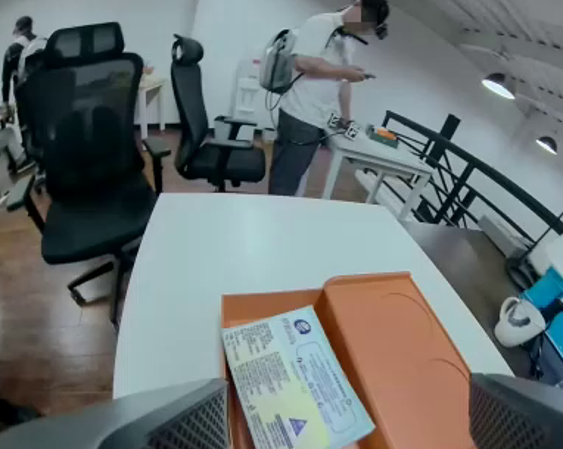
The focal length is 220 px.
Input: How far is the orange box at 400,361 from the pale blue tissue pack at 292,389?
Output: About 12 cm.
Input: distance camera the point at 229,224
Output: Depth: 47 cm.
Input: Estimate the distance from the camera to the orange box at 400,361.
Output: Close to 18 cm.
